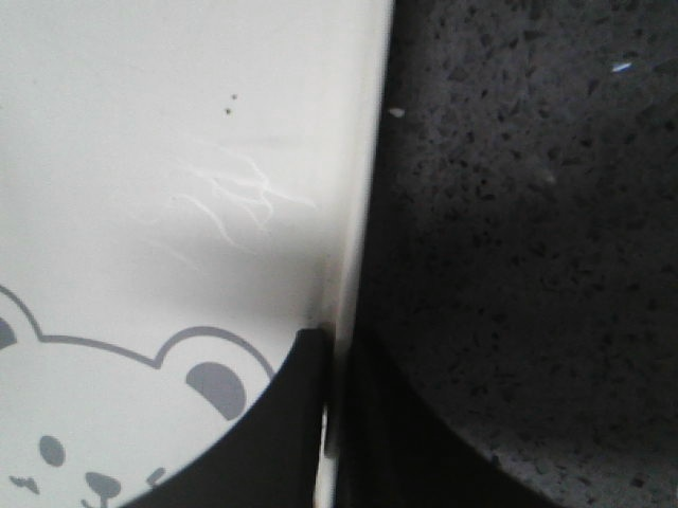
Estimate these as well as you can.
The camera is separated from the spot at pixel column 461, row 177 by 10.5 cm.
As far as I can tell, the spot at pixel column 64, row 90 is 12.4 cm from the camera.
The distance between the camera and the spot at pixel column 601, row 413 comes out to 11.2 cm.
